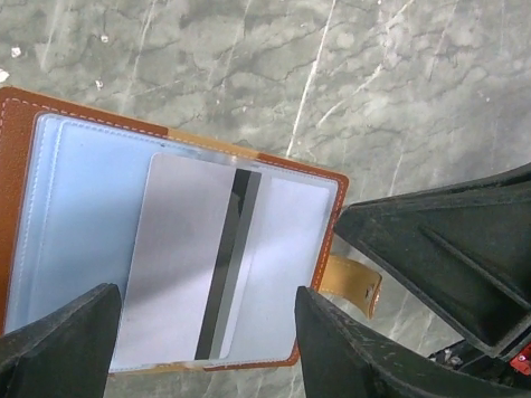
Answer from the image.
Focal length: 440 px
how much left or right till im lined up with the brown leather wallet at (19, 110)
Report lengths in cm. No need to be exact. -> 7 cm to the left, roughly.
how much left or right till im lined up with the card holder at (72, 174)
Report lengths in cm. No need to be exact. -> 5 cm to the left, roughly.
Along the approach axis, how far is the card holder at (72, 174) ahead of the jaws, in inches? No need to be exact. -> Looks like 1 in.
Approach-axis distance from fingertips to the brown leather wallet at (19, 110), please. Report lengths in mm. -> 41 mm from the fingertips.
